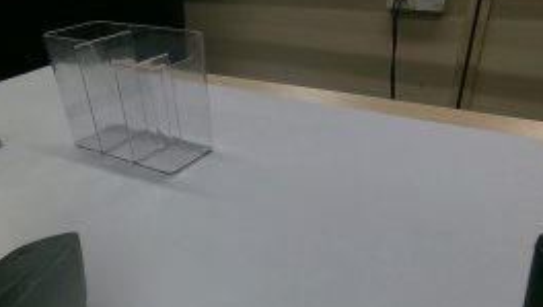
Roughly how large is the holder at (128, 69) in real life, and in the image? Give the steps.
Physical span ≈ 12.8 cm
Opposite edges: (122, 23), (135, 164)
Span in the image = √((135 - 122)² + (164 - 23)²) = 142 px
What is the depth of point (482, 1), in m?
1.285
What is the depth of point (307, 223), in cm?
30.2
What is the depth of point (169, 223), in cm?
30.8
